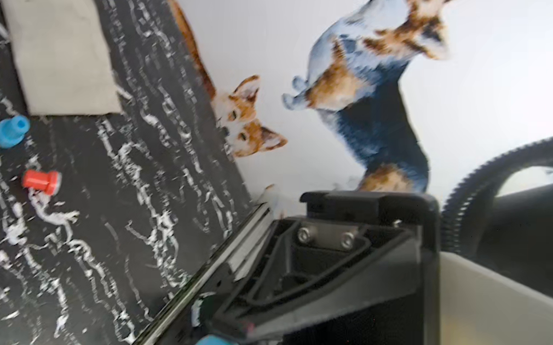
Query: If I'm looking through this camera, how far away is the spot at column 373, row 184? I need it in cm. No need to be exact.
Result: Looks like 69 centimeters.
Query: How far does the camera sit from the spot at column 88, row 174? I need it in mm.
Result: It's 437 millimeters away.
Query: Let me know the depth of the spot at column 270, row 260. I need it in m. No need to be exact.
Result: About 0.15 meters.
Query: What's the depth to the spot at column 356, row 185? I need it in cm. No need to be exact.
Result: Around 71 centimeters.
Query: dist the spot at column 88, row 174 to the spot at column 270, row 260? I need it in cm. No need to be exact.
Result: Estimated: 37 centimeters.
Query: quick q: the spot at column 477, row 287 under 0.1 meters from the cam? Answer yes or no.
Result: no
